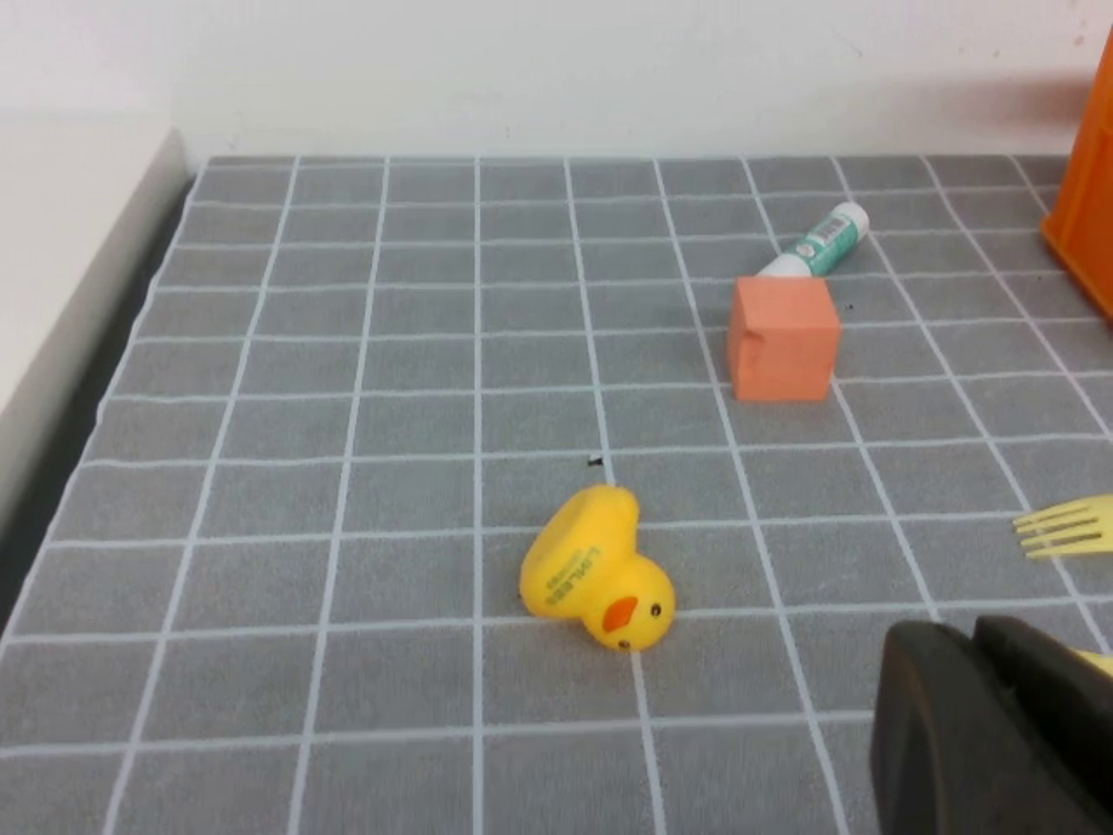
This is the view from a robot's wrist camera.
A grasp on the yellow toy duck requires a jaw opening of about 4.8 cm.
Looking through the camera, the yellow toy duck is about 32.4 cm away.
